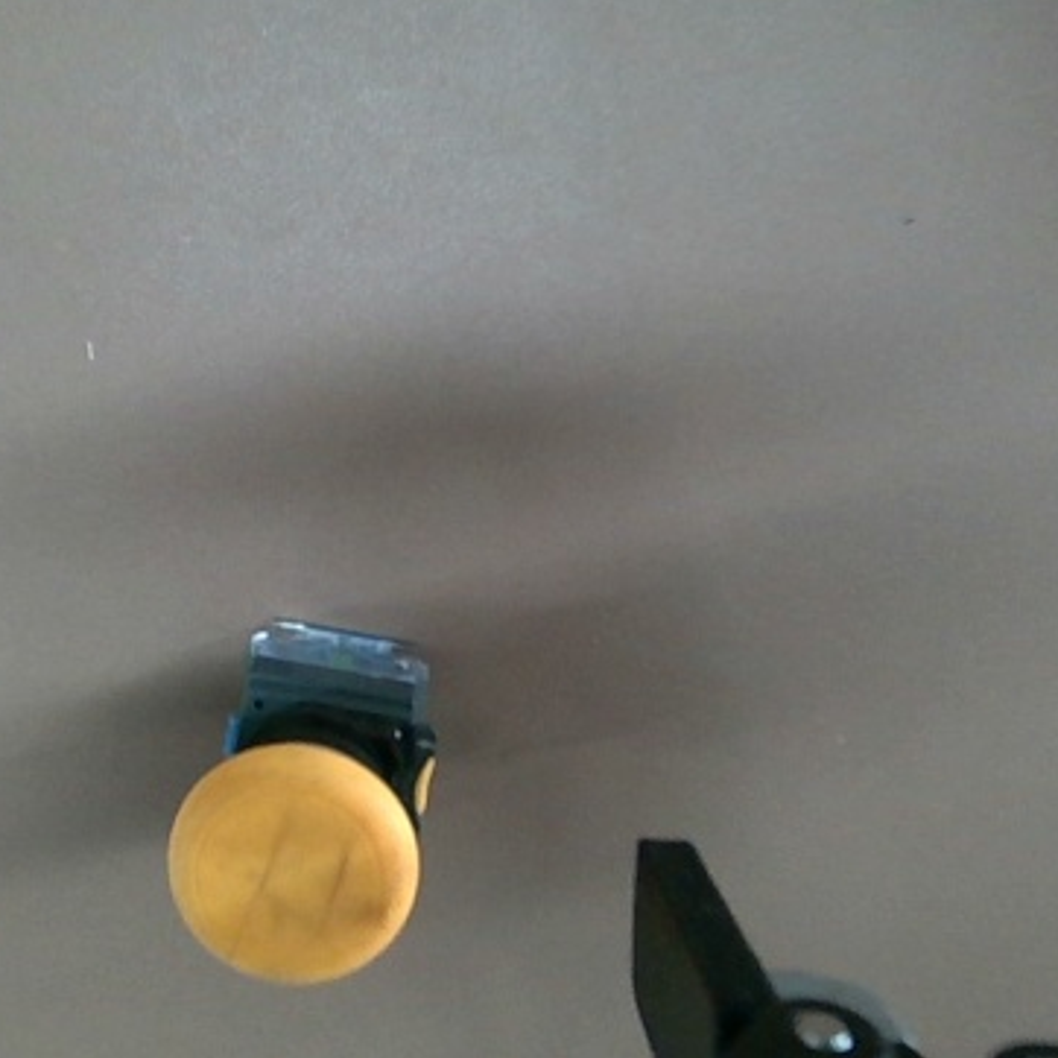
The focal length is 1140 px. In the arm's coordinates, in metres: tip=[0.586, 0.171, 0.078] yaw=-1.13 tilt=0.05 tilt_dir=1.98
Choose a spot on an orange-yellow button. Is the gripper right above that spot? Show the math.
Orange-yellow button: at (293, 857)
Spot straight below the gripper: (317, 847)
Offset right in the image ≈ -0.004 m
Offset up in the image ≈ -0.001 m
Image right, in the arm's axes = (cos(yaw), sin(yaw)) = (cos(-1.13), sin(-1.13)) = (0.427, -0.904)
Image up, in the arm's axes = (-sin(yaw), cos(yaw)) = (0.904, 0.427)
Move = offset right · image right + offset up · image up = -0.004 · (0.427, -0.904) + (-0.001) · (0.904, 0.427) = (-0.003, 0.003) m
New position = tip + move = (0.586, 0.171) + (-0.003, 0.003) = (0.583, 0.174) m
Length of the move = √((-0.003)² + 0.003²) = 0.004 m
Lined up (within 0.02 m)? 0.004 < 0.02, so yes
